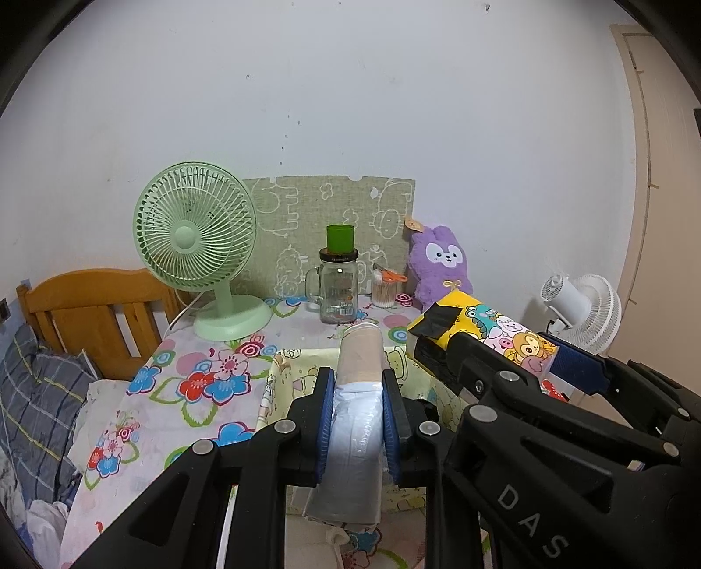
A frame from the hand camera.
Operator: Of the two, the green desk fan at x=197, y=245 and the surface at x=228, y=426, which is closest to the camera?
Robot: The surface at x=228, y=426
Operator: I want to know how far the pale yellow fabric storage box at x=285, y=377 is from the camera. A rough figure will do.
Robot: 0.28 metres
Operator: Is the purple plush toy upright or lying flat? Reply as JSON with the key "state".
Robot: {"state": "upright"}
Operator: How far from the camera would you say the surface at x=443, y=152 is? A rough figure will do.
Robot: 0.54 metres
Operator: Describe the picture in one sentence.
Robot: A black gripper holds a pale wrapped item over a table with a floral cover, with a fan, a glass jar and a plush toy near the wall behind.
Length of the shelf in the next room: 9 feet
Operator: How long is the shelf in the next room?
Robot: 9 feet
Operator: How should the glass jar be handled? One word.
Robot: Carefully
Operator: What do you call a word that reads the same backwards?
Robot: A palindrome
